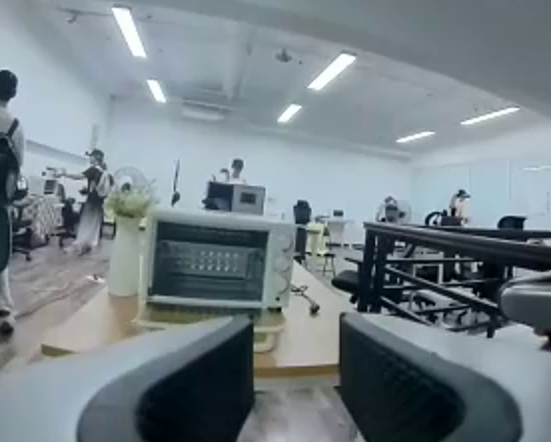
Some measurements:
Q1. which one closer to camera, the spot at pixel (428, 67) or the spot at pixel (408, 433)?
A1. The spot at pixel (408, 433).

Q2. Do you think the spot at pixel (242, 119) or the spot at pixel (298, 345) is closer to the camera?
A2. The spot at pixel (298, 345).

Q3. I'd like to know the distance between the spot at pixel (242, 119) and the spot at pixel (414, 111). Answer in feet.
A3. 9.7 feet.

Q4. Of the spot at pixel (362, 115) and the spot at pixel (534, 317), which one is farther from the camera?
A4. The spot at pixel (362, 115).

